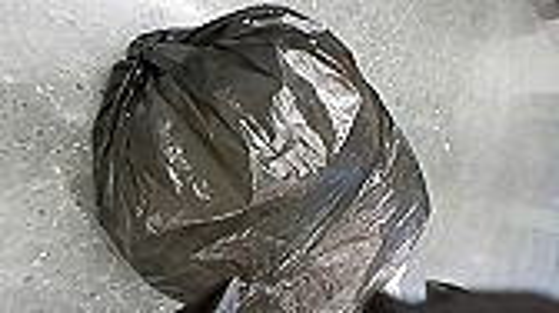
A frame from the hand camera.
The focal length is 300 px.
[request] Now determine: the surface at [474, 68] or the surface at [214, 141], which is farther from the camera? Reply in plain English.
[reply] Comparing the surface at [214, 141] and the surface at [474, 68], the more distant object is the surface at [474, 68].
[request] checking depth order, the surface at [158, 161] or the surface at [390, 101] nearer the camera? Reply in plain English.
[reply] In this photo, of the surface at [158, 161] and the surface at [390, 101], the one closer to the camera is the surface at [158, 161].
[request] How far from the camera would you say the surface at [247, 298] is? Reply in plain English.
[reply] The depth of the surface at [247, 298] is 28 cm.
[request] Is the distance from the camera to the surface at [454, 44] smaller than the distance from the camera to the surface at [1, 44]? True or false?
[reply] False.
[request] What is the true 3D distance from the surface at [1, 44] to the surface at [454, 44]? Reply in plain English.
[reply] The surface at [1, 44] and the surface at [454, 44] sit about 85 cm from each other.
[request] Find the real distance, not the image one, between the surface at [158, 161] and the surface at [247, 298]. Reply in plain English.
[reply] The surface at [158, 161] and the surface at [247, 298] are 16 cm apart.
